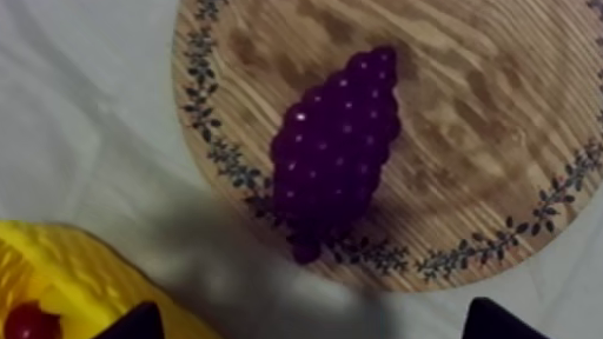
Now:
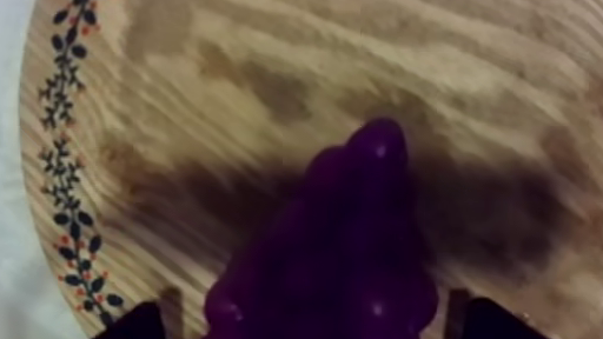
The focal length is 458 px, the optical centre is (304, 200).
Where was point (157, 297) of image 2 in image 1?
[243, 124]
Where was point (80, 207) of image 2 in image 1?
[209, 67]
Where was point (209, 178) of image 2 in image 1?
[291, 63]
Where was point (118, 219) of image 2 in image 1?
[232, 77]
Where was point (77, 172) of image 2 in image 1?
[212, 47]
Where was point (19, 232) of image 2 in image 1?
[150, 81]
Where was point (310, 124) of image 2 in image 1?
[350, 46]
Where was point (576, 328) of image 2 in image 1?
[478, 185]
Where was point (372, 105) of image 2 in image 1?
[382, 43]
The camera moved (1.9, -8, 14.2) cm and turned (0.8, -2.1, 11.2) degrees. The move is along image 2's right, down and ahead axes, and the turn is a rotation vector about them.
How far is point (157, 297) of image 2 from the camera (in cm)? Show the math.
In image 1: (243, 124)
Lens distortion: too large to triangulate
Estimated depth ≈ 17.6 cm
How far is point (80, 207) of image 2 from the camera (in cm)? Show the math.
In image 1: (209, 67)
Lens distortion: too large to triangulate
Estimated depth ≈ 17.7 cm
